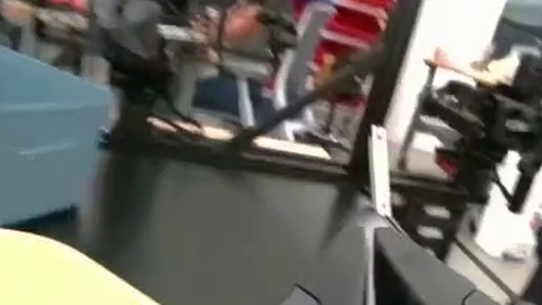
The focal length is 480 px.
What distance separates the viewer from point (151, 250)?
503 mm

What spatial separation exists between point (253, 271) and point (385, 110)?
0.428 metres

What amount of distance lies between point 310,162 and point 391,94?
200mm

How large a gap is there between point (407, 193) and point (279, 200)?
32.8 cm

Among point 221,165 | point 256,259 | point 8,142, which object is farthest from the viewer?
point 221,165

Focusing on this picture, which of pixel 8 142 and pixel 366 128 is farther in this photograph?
pixel 366 128

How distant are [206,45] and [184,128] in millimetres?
222

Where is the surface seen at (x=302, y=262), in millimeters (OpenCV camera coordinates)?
(38, 128, 553)

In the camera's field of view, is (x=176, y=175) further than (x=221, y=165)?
No

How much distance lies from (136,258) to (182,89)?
0.320 m

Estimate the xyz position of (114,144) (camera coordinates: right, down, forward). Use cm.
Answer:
(-23.8, -1.2, 76.8)

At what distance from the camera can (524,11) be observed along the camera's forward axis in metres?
3.554

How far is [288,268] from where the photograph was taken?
0.533 metres

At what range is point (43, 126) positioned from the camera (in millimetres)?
459

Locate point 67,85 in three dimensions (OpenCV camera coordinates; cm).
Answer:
(-22.7, -7.5, 56.8)

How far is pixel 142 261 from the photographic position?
18.96 inches

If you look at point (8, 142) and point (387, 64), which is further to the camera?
point (387, 64)

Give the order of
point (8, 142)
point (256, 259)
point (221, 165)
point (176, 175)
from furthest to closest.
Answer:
point (221, 165), point (176, 175), point (256, 259), point (8, 142)

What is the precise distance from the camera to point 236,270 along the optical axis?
1.657 ft

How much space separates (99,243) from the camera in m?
0.493

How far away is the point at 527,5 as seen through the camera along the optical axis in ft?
11.619

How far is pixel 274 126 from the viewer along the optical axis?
2.811ft

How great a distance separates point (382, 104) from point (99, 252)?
1.720ft
